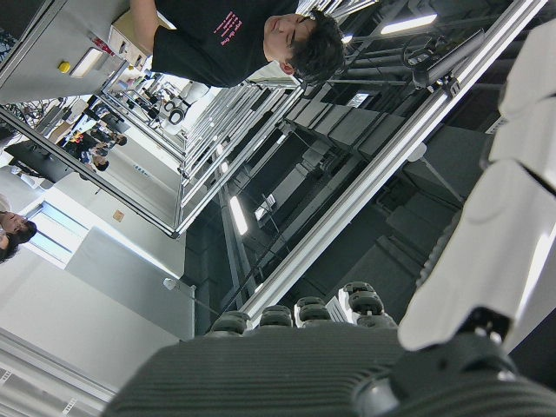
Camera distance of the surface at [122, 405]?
About 3.3 in.

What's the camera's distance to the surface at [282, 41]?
About 49.5 in.

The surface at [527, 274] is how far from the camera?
About 2.9 in.

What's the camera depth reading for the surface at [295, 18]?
About 48.8 in.

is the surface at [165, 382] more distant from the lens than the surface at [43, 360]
No.

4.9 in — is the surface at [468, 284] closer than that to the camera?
Yes.

